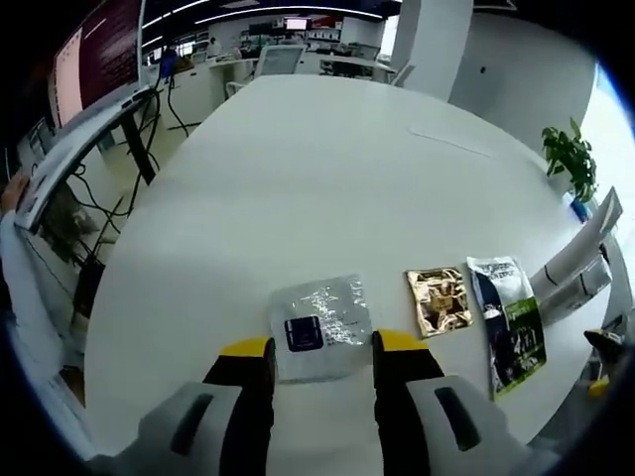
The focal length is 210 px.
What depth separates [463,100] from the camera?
219.5 cm

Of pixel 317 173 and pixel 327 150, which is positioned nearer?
pixel 317 173

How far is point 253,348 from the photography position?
0.285 feet

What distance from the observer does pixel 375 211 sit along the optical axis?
220 millimetres

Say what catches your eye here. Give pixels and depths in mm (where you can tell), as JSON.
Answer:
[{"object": "gold sachet", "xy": [442, 300], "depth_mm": 159}, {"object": "silver sachet", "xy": [319, 318], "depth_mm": 124}, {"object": "white table", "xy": [326, 169], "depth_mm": 259}, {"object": "green-black sachet", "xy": [514, 322]}]

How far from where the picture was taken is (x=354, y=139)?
32.0cm

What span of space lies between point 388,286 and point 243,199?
171 mm

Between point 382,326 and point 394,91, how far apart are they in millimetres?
861

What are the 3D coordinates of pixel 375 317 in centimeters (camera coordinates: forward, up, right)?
(15.2, -6.2, 4.2)

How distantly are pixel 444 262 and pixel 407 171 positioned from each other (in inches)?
5.99

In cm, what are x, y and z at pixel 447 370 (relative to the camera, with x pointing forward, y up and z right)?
(12.3, -10.9, 10.4)

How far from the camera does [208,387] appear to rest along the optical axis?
0.054 metres

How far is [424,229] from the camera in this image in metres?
0.211

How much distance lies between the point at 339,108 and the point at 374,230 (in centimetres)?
36.2

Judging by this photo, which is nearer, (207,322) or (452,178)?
(207,322)

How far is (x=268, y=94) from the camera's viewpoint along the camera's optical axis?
480 mm

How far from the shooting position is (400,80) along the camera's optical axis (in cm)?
134.1

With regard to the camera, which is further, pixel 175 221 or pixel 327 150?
pixel 327 150
